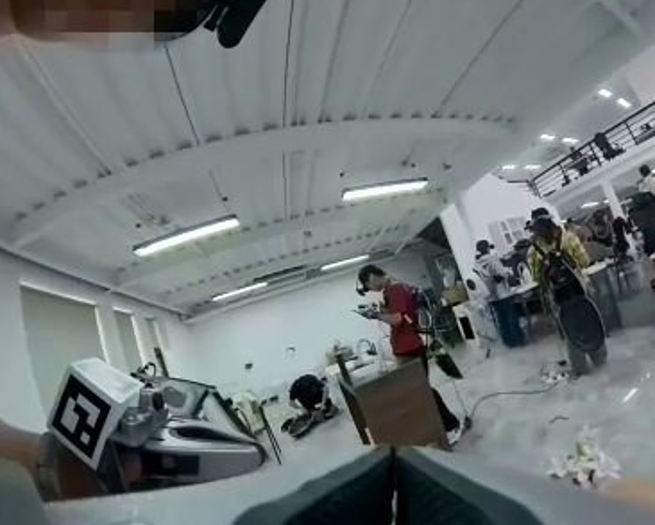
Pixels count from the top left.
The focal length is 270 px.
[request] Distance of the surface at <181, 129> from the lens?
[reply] Approximately 207.5 cm.
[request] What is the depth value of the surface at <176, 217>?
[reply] 318.3 cm.
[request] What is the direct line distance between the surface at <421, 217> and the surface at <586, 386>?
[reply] Close to 385.1 cm.
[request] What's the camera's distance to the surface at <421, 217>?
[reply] I'd estimate 477.0 cm.
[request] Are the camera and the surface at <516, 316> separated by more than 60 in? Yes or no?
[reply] yes
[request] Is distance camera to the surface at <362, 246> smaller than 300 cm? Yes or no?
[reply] no
